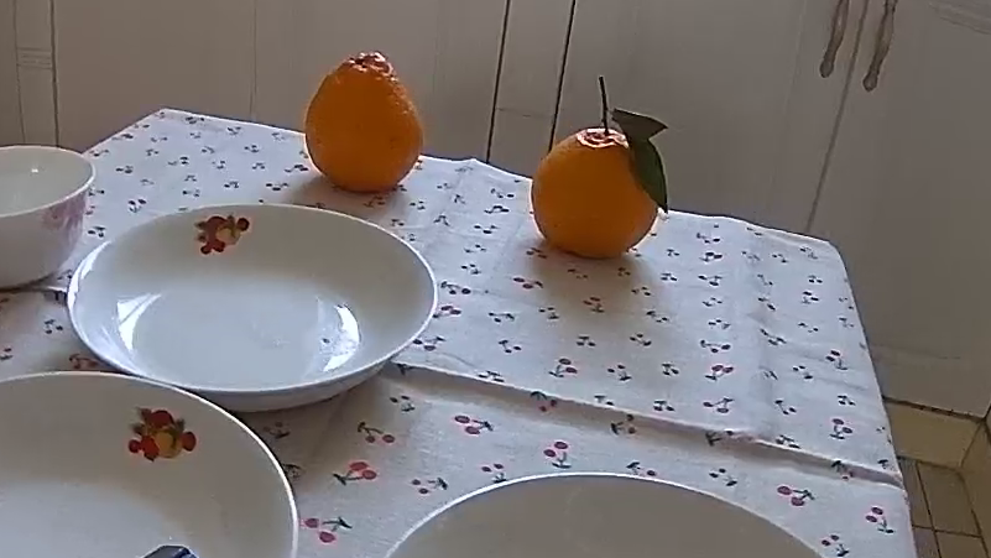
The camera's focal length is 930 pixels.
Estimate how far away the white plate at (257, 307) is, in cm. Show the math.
True size ≈ 17.8 cm
Edge pixels: (69, 307), (434, 307)
Size in the image = 434 − 69 = 365 px
Distance from the camera = focal length × true size / size in the image = 930 × 17.8 / 365 = 45.4 cm
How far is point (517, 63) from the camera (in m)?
1.220
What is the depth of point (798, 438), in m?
0.448
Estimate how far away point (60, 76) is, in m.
1.355
